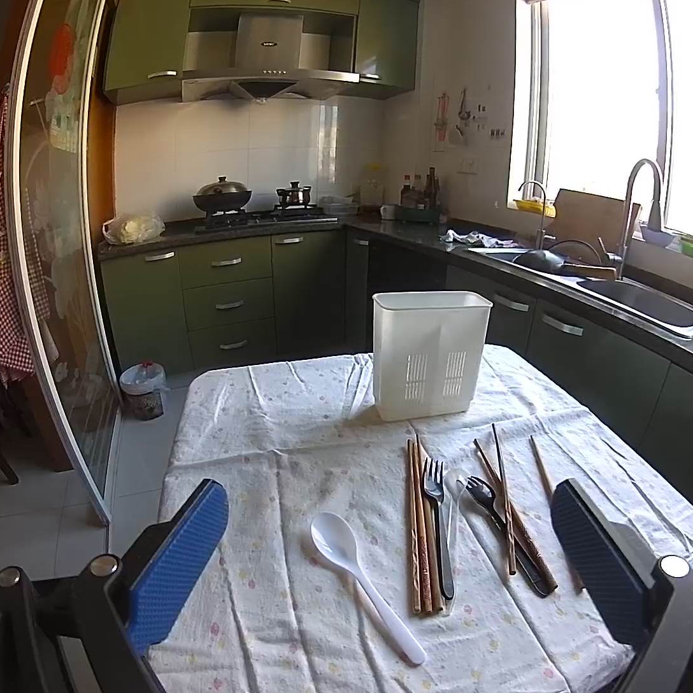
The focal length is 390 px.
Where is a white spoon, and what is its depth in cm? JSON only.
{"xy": [364, 579], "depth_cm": 29.8}
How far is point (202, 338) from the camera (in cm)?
183.6
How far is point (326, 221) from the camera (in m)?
1.890
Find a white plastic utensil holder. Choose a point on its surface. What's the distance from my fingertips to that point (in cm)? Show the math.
Where the fingertips would meet: at (387, 477), depth ≈ 13.1 cm
White plastic utensil holder: at (431, 353), depth ≈ 48.1 cm
Ahead = object depth − fingertip depth = 48.1 − 13.1 = 35.0 cm
Right of the fingertips ≈ 5.3 cm
Down from the fingertips ≈ -6.1 cm
Straight-line distance = √(ahead² + right² + down²) = √(35.0² + 5.3² + (-6.1)²) = 35.9 cm
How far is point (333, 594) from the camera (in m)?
0.286
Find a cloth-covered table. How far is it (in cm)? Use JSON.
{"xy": [278, 690], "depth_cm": 20.3}
